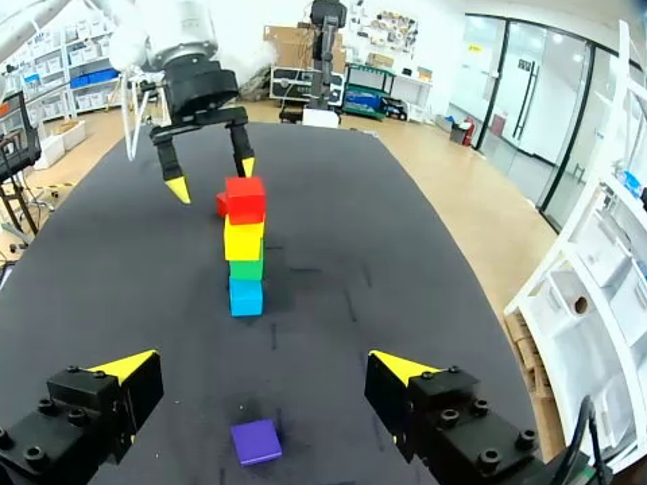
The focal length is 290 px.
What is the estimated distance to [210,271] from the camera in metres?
0.303

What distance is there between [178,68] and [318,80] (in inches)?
95.39

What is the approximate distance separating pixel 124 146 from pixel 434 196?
2332 millimetres

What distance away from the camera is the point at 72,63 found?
2340 mm

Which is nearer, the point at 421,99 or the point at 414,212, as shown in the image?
the point at 414,212

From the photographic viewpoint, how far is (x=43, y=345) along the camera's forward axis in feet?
0.559

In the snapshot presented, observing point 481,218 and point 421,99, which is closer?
point 481,218

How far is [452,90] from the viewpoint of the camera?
4.428m

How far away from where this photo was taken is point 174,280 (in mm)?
281

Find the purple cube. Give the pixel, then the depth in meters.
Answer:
(256, 442), 0.156 meters

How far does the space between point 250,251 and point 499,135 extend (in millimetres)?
4918

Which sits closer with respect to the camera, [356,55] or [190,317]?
[190,317]

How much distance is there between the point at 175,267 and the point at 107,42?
4.535 meters

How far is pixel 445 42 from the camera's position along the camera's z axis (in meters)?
3.817

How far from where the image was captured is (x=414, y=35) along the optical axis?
370.1 centimetres

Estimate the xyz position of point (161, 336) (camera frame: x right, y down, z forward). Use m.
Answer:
(-0.152, 0.090, 0.228)

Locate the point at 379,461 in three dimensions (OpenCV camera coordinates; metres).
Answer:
(0.056, 0.179, 0.182)

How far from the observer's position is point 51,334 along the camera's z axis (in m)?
0.183
